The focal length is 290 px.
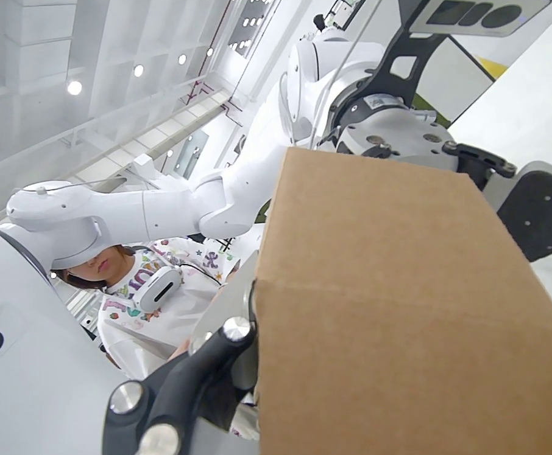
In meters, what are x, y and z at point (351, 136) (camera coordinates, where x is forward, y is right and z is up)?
(0.189, 0.049, 0.059)

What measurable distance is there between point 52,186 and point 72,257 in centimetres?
12.0

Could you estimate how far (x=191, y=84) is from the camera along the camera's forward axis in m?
6.745

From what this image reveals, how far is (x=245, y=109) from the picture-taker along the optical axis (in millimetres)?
6776

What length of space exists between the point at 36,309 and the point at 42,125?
217.45 inches

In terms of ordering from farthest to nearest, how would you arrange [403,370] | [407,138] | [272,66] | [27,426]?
[272,66]
[27,426]
[407,138]
[403,370]

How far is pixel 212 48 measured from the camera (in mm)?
6608

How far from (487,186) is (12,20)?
536.0 cm

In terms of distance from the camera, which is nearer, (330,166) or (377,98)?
(330,166)

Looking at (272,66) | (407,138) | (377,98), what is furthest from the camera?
(272,66)

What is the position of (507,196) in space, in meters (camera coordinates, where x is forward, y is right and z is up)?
(0.156, 0.131, 0.018)

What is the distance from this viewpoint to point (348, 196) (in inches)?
3.87

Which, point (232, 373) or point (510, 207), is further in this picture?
point (510, 207)

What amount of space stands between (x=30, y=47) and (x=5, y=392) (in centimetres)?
525.5

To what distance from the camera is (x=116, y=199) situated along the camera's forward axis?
48.8cm

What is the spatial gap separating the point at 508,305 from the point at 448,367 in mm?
22

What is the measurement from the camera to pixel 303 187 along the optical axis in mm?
102

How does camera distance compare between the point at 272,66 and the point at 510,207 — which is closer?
the point at 510,207

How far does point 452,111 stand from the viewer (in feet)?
4.070

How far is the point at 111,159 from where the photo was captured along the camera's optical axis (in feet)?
18.211

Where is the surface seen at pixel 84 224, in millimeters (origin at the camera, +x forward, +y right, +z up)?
(474, -312, 5)

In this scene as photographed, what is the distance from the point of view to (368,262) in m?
0.075

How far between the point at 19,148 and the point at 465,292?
5.842 meters
